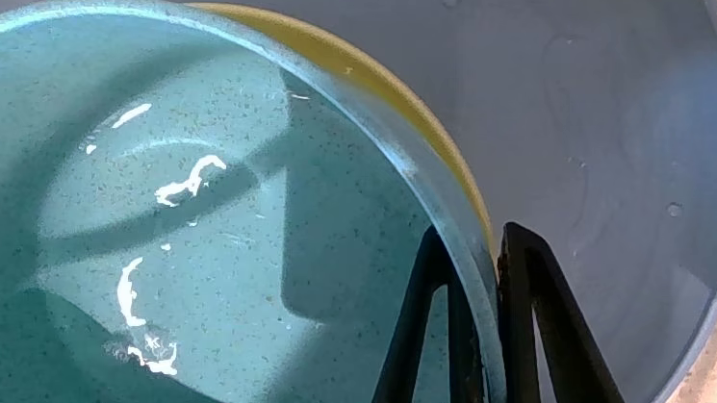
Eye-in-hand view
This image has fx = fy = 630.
Under 40 cm from the camera, the teal bowl at (88, 294)?
=> yes
Find the depth of point (676, 368).
=> 16.1 cm
How far is point (227, 338) from me, looking through this camera?
=> 16.5 cm
Estimate the camera's range to point (52, 299).
=> 16.9 cm
